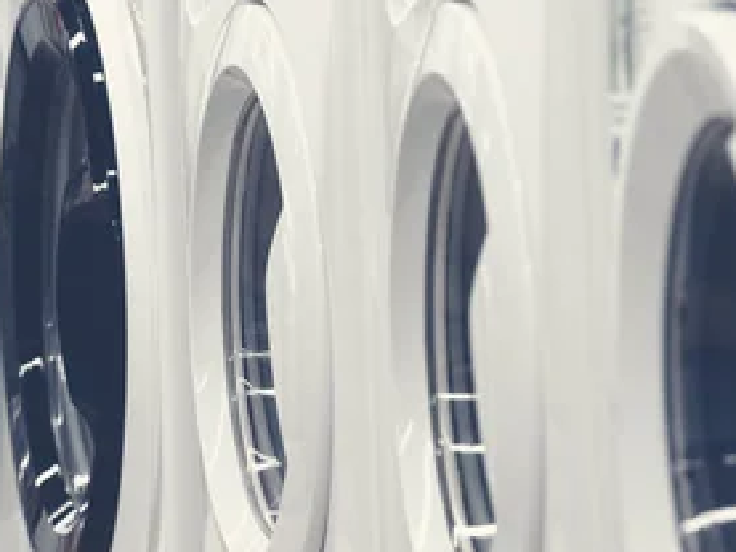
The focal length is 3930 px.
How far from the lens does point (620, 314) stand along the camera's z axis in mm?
2680

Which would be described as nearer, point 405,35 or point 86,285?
point 405,35

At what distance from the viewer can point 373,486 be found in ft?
10.8

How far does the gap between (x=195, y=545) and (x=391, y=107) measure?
27.9 inches

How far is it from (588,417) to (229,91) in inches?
33.0

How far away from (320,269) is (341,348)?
0.23 ft

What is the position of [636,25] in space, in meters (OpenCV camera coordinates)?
(0.18, -0.17, 2.68)

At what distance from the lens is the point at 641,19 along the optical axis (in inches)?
105

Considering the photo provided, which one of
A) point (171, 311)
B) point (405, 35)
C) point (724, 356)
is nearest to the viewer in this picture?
point (724, 356)

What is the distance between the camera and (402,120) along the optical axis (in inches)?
122

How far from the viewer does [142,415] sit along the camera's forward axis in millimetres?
3714

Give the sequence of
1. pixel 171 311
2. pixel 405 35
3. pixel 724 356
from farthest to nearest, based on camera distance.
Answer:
1. pixel 171 311
2. pixel 405 35
3. pixel 724 356

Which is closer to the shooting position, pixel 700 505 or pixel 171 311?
pixel 700 505

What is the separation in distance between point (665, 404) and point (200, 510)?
1.13m

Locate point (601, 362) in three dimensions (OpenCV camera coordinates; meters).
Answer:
(0.17, 0.06, 2.79)

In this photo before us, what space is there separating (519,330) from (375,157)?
1.44 feet

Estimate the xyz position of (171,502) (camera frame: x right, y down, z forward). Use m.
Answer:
(-0.19, 0.22, 3.72)

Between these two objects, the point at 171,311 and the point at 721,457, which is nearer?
the point at 721,457

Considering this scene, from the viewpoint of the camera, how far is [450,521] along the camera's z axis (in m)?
3.14

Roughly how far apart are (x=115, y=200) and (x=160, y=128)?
8cm

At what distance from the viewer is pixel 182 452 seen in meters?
3.72

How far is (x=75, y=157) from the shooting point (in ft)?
12.8

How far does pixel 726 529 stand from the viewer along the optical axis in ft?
8.49
